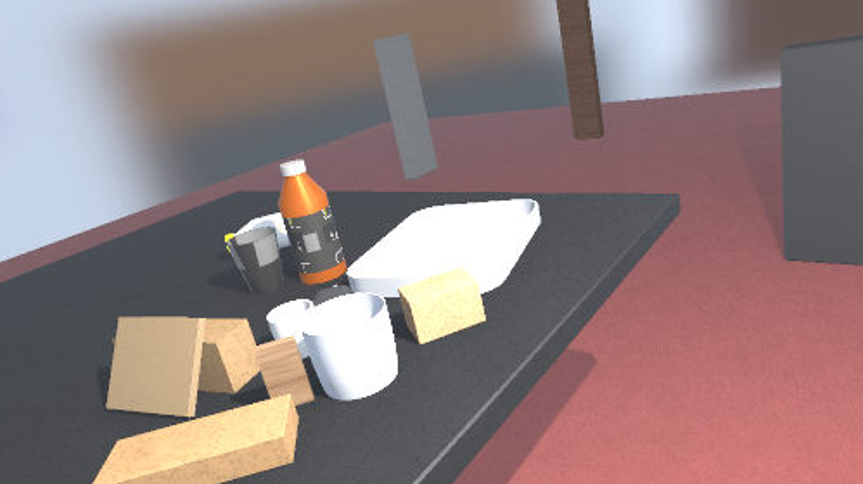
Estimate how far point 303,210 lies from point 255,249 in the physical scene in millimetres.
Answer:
79 mm
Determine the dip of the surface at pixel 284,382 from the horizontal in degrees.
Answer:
90°
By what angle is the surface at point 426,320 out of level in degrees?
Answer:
90°
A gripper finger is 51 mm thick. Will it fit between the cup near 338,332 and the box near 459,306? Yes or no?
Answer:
no
